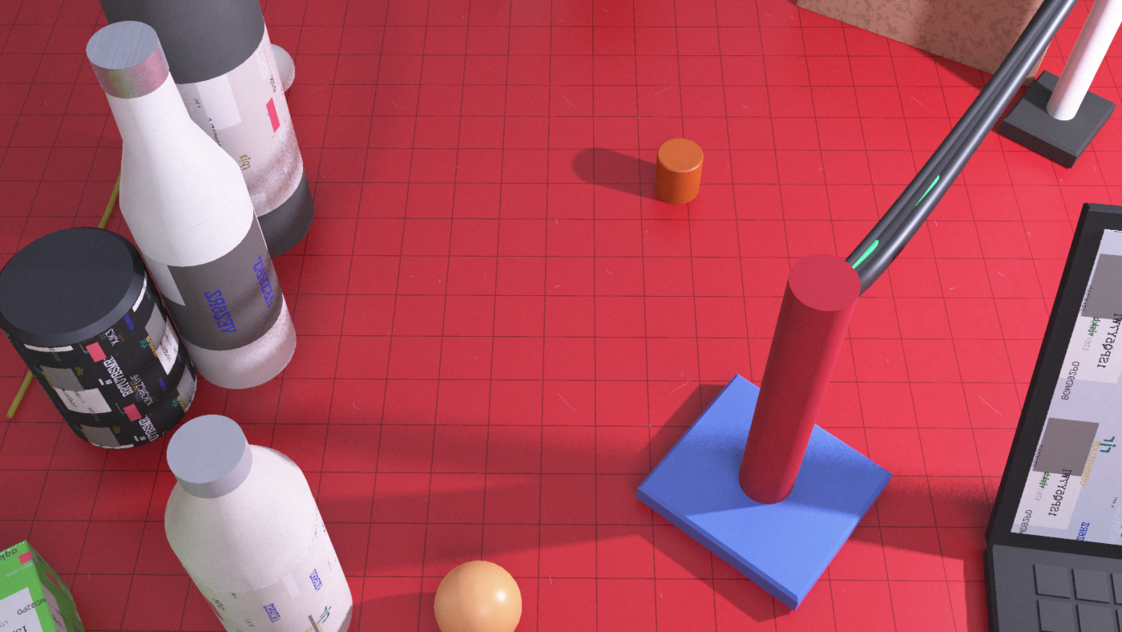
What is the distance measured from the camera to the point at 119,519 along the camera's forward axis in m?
0.626

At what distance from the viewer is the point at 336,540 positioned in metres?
0.618

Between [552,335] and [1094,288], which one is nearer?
[1094,288]

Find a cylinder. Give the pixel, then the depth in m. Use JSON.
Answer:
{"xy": [678, 171], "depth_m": 0.724}

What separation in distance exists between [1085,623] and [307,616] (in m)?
0.376

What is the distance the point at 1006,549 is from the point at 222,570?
1.265 ft

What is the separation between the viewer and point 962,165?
55.4cm

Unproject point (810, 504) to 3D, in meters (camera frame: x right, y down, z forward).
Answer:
(0.130, 0.098, 0.613)

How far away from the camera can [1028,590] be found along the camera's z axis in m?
0.588

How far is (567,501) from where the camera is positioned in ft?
2.069

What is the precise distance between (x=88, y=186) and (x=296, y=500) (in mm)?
371

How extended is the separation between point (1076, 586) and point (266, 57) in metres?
0.499

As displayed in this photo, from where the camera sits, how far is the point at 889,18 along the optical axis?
824 mm

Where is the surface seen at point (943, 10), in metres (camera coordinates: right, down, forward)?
(0.259, -0.207, 0.797)

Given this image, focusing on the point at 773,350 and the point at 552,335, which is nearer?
the point at 773,350

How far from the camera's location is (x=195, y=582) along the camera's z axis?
0.504 m

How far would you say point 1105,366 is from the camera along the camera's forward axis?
0.545 m

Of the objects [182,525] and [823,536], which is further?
[823,536]
